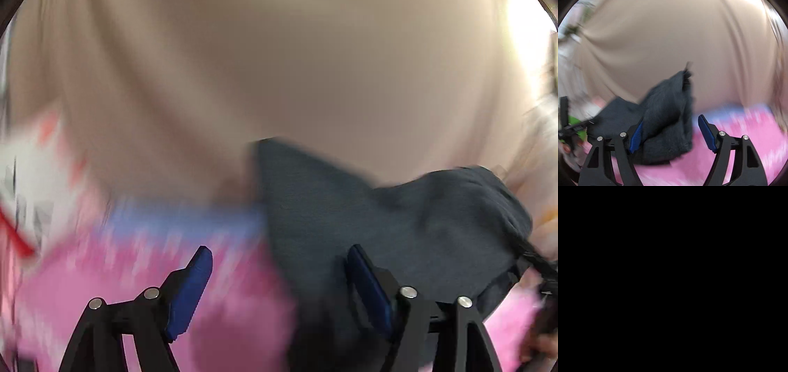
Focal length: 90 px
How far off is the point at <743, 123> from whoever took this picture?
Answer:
31.1 cm
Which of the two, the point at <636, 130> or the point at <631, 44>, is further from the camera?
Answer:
the point at <631, 44>
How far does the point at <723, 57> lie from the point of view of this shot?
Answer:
30.9 cm
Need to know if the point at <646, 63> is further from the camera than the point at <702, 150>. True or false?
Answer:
true
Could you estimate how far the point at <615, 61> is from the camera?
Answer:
37.1 cm
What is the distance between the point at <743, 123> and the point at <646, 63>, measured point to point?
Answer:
54.1 cm
